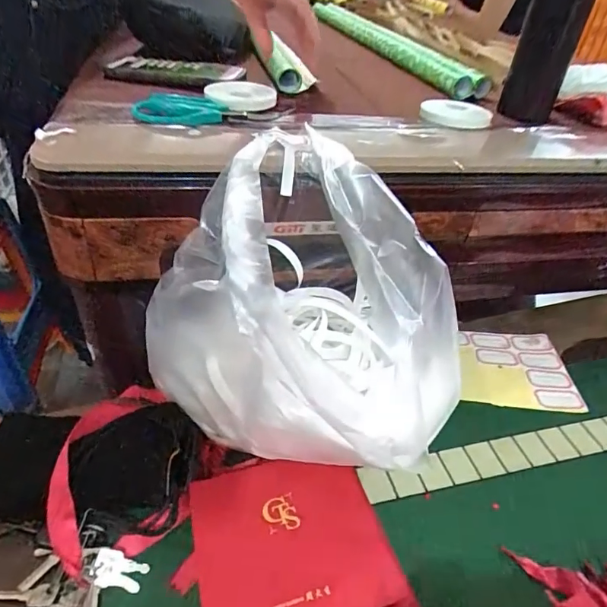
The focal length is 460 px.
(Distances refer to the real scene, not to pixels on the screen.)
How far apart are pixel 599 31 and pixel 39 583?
7.413 feet

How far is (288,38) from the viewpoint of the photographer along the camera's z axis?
68.7cm

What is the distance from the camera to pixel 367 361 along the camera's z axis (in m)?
0.392

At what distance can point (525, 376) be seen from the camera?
1.879 ft

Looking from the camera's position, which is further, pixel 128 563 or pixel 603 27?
pixel 603 27

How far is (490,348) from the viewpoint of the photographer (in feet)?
2.028

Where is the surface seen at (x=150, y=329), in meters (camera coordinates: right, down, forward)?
(-0.128, 0.022, 0.384)

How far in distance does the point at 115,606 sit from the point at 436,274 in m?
0.348

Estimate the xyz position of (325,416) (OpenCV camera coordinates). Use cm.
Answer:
(1.5, 7.6, 30.8)

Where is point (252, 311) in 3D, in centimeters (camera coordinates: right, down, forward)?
(-2.8, 0.4, 24.9)

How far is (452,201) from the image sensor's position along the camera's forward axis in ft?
1.494

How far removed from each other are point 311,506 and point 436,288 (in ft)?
0.711

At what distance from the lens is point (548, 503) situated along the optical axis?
0.446 metres

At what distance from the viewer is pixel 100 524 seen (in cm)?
38.3

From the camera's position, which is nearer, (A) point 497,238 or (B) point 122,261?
(B) point 122,261

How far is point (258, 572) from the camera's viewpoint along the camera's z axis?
1.120 ft

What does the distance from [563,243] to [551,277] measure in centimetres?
6.3

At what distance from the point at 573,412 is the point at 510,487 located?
0.146 m

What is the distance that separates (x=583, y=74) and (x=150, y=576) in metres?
0.729

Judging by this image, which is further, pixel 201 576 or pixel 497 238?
pixel 497 238

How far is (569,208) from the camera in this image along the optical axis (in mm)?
475

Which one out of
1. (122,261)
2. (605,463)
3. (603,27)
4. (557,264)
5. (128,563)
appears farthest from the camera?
(603,27)

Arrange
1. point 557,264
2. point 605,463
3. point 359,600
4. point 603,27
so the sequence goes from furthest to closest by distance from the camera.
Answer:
1. point 603,27
2. point 557,264
3. point 605,463
4. point 359,600
